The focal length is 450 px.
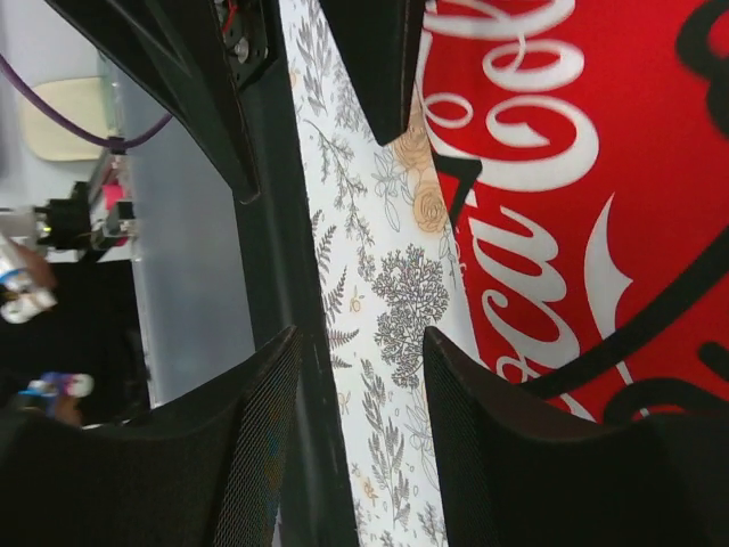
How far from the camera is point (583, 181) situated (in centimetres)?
13.9

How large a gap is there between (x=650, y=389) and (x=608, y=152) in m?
0.070

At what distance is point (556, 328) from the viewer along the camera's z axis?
152 mm

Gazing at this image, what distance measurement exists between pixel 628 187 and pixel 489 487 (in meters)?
0.104

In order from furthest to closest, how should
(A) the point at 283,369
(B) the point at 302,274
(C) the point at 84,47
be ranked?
(C) the point at 84,47
(B) the point at 302,274
(A) the point at 283,369

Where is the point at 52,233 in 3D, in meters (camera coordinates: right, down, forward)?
(-0.628, -0.092, 0.892)

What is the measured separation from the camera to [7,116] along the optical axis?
5.947 feet

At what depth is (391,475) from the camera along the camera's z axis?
28.5 cm

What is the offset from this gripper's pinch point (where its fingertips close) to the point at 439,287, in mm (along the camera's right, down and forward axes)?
(41, -14, 90)

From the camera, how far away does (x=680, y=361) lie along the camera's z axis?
120 millimetres

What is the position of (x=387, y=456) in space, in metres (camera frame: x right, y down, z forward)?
(0.015, 0.114, 0.286)

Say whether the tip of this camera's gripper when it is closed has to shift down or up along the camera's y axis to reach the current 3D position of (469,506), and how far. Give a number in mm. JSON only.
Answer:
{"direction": "down", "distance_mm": 22}

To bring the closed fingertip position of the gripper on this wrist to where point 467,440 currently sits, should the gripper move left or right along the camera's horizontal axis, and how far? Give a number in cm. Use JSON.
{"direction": "right", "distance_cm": 2.0}

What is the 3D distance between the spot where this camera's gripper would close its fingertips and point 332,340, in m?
0.175

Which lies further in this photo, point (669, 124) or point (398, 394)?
point (398, 394)

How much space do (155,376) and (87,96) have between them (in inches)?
59.91

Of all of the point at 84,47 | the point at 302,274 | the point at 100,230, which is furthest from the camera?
the point at 84,47

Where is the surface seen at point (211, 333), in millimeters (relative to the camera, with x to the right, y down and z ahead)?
(-175, 62, 509)

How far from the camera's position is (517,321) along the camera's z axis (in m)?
0.165

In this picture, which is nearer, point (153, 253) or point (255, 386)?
point (255, 386)

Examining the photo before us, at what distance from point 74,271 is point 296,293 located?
0.794m

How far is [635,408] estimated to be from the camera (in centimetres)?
12.9

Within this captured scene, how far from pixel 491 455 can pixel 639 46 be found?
0.127 metres

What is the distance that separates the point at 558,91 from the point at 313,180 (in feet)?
0.657

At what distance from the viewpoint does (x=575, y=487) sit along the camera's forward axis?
4.7cm

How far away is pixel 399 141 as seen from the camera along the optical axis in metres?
0.251

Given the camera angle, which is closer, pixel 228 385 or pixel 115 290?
pixel 228 385
